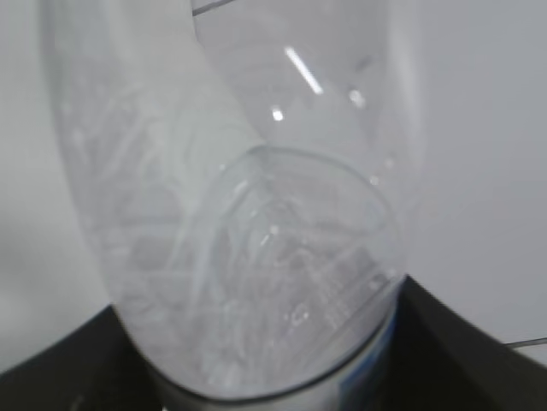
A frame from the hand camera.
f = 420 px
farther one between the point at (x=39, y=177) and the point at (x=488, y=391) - the point at (x=39, y=177)
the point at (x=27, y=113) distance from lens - 239 mm
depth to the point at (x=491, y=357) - 70 mm
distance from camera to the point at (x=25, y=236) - 214 mm
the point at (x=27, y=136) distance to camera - 234 mm
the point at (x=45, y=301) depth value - 214 mm
